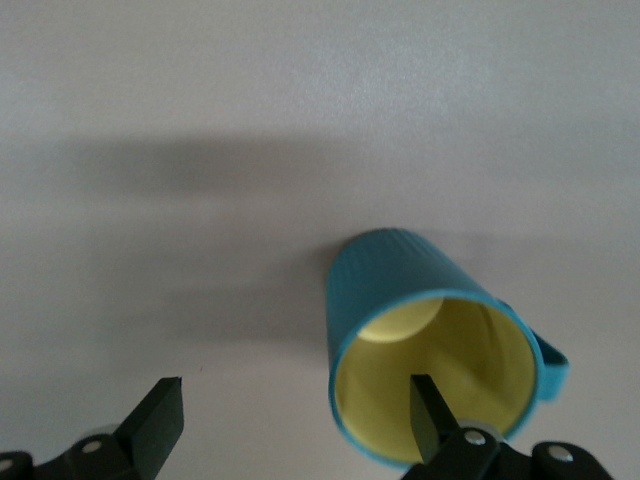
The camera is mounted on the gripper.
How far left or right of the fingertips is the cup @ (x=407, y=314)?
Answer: 6.2cm right
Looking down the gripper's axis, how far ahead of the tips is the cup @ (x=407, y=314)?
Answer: 6.9cm
